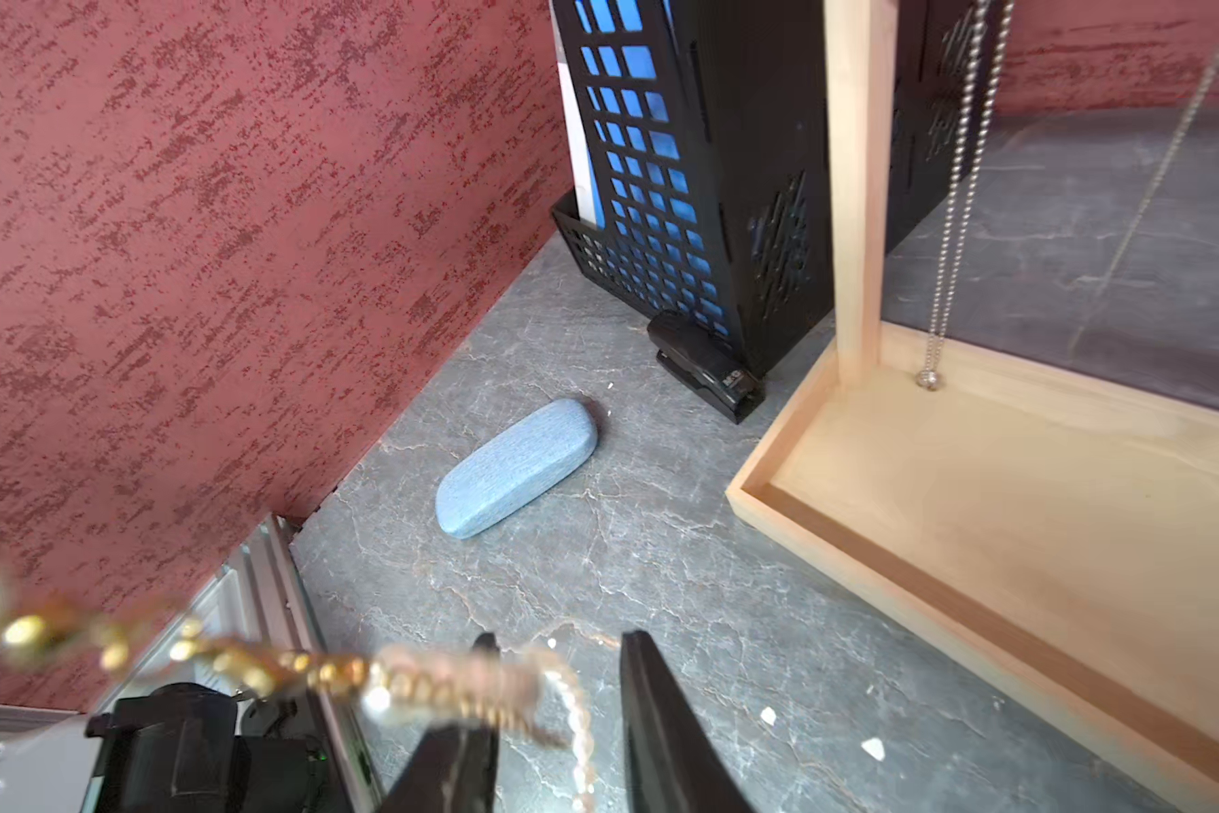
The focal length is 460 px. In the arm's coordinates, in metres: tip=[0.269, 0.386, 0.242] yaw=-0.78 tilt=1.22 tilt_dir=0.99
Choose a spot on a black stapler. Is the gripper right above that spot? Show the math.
Black stapler: at (696, 358)
Where the gripper would land: (753, 758)
Gap right in the picture ≈ 0.024 m (as if seen from straight overhead; perspective puts the point's pixel left of the landing spot)
Gap up in the picture ≈ 0.229 m
Picture right, in the arm's axes = (cos(yaw), sin(yaw)) = (cos(-0.78), sin(-0.78)) = (0.711, -0.703)
Picture up, in the arm's axes = (-sin(yaw), cos(yaw)) = (0.703, 0.711)
Move = gap right * picture right + gap up * picture up = 0.024 * (0.711, -0.703) + 0.229 * (0.703, 0.711) = (0.178, 0.146) m
Goal = tip + move = (0.269, 0.386) + (0.178, 0.146) = (0.447, 0.532) m
Length of the move = sqrt(0.178^2 + 0.146^2) = 0.230 m
Lined up (within 0.02 m)? 0.230 >= 0.02, so no
